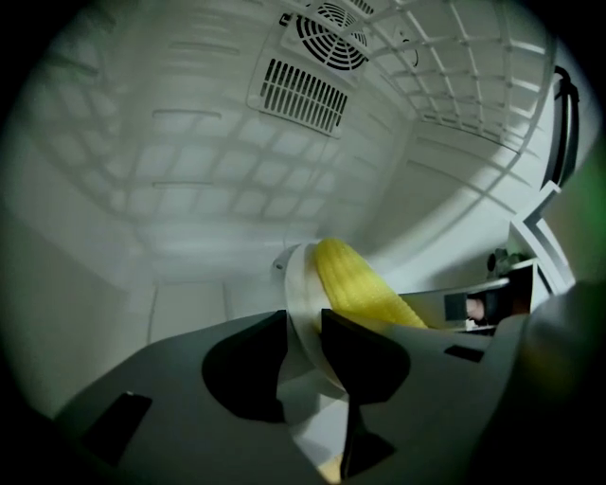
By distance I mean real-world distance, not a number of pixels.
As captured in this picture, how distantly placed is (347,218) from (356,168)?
80 millimetres

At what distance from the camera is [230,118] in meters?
0.093

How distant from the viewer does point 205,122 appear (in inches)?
3.36

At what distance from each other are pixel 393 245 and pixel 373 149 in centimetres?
15.3

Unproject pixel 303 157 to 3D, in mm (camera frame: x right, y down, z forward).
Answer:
(-1, -93, 146)

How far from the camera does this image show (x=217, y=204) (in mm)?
130

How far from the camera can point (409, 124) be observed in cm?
15.5

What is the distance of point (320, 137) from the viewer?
13.7 cm

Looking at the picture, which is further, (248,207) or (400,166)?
(400,166)

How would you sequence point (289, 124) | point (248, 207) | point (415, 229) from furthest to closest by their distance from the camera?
1. point (415, 229)
2. point (248, 207)
3. point (289, 124)

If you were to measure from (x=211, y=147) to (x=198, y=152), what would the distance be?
0.013 metres

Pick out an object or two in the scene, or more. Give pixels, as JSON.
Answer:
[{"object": "wire shelf", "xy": [454, 67]}]

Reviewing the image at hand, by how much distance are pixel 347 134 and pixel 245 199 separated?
14.2cm

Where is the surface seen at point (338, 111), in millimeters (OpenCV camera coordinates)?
(37, -143, 122)

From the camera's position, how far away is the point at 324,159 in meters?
0.156

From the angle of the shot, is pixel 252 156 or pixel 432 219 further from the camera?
pixel 432 219

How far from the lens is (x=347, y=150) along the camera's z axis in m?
0.159

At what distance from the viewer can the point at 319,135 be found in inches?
5.33
